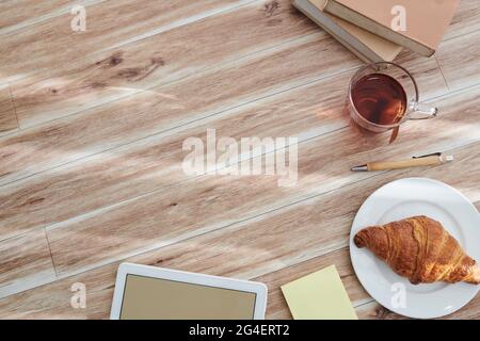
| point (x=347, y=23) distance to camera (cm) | 112 |
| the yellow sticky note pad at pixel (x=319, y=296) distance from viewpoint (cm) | 111 |
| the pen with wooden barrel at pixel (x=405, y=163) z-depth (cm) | 113 |
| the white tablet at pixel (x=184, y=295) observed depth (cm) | 110 |
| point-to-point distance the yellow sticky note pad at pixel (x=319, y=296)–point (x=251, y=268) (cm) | 10 |
